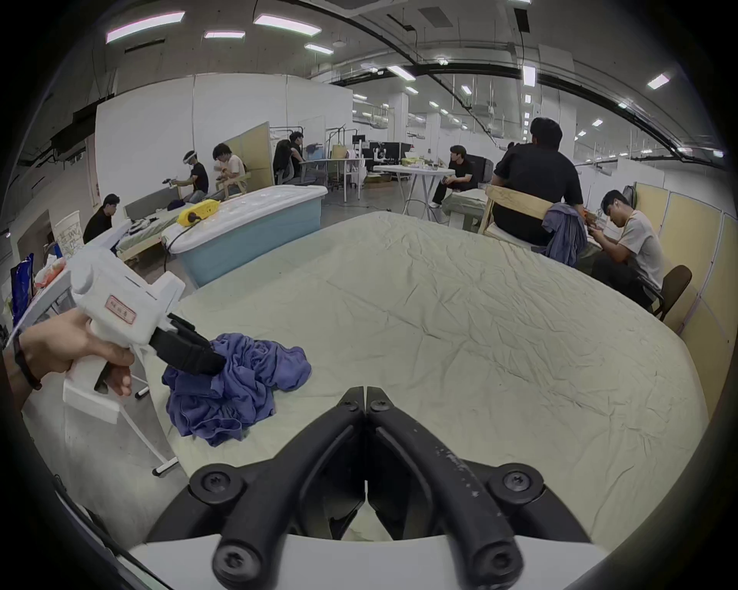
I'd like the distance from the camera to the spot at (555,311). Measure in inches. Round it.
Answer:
17 in
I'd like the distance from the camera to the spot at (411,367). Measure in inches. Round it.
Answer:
13 in
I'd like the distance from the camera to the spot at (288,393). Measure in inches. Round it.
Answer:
12 in
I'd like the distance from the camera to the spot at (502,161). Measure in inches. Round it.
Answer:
38 in
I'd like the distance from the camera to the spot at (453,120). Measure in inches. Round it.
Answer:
215 in
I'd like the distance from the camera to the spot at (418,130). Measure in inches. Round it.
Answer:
242 in
